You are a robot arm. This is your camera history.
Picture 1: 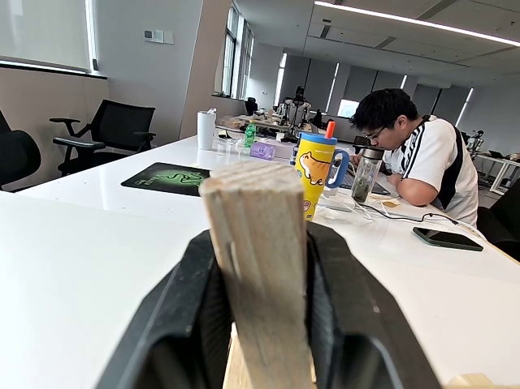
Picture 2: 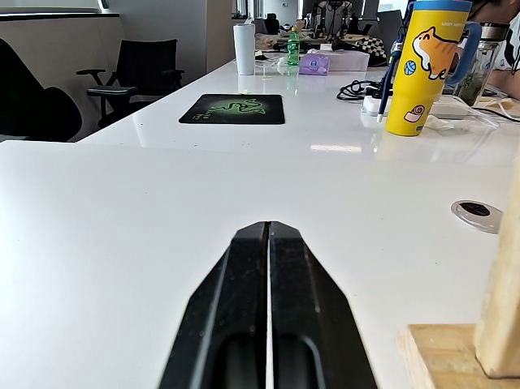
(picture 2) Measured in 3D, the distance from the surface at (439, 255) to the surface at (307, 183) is 16.9 cm.
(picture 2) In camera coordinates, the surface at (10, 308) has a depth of 18.7 cm.
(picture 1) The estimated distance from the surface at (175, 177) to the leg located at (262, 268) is 75.1 cm.
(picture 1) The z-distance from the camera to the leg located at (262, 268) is 6.6 cm.
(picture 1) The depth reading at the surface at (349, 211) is 71.2 cm.
